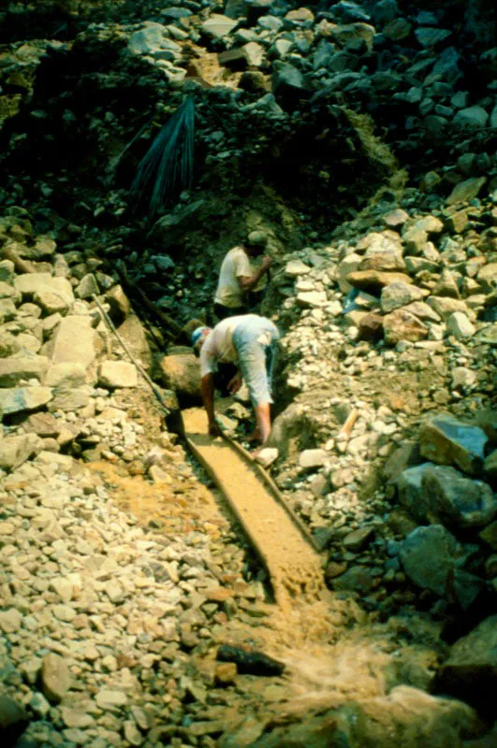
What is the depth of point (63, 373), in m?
5.316
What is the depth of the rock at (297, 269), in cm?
663.3
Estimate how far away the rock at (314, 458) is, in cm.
469.9
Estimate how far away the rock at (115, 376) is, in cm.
579.3
